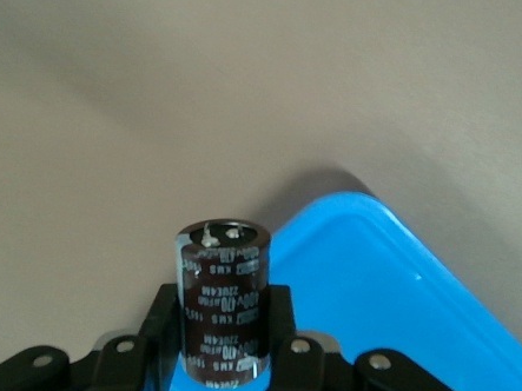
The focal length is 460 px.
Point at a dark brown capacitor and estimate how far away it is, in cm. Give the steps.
Position in the image: (222, 303)
Edges: (223, 219), (223, 388)
Size in pixels = 388 - 219 = 169 px
Actual size ≈ 5.2 cm
Depth = focal length × actual size / size in pixels = 460 × 5.2 / 169 = 14.2 cm
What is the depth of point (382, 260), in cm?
33.9
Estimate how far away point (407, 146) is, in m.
0.316
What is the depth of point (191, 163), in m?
0.328
